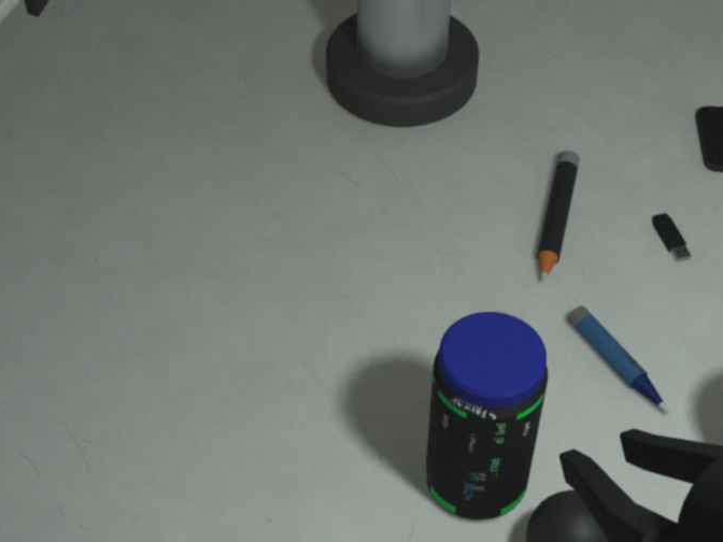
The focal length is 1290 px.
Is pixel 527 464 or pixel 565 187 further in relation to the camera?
pixel 565 187

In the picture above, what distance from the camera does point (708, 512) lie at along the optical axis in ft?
1.507

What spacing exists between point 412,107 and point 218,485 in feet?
1.265

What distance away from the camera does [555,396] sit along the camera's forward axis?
947 millimetres

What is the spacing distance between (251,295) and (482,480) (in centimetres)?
26.6

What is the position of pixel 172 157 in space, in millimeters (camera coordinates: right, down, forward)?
(-163, -98, 1105)

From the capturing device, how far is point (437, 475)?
86.0 cm

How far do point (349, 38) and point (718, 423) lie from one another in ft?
1.542

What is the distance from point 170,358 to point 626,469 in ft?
1.125

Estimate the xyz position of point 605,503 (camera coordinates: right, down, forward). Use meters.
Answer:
(0.099, 0.095, 0.527)

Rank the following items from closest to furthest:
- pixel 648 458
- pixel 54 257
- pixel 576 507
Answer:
1. pixel 648 458
2. pixel 576 507
3. pixel 54 257

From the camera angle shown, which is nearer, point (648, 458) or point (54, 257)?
point (648, 458)

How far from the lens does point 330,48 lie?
1.143 m

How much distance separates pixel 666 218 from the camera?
3.442 ft

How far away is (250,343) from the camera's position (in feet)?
3.205

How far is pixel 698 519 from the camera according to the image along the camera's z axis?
46.3 centimetres

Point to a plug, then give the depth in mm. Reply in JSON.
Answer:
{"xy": [670, 237], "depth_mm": 1036}

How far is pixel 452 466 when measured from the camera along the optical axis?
0.834m

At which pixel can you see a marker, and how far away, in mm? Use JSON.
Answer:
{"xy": [557, 211], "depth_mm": 1040}
